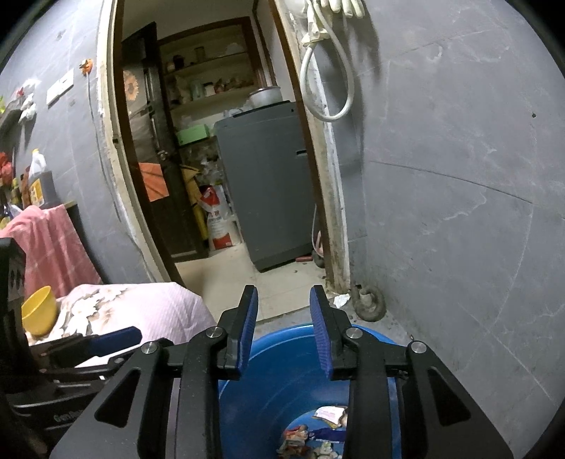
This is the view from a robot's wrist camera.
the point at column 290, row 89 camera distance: 1192 mm
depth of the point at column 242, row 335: 82 mm
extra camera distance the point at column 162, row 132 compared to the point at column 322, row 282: 184 mm
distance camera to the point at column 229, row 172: 987 mm
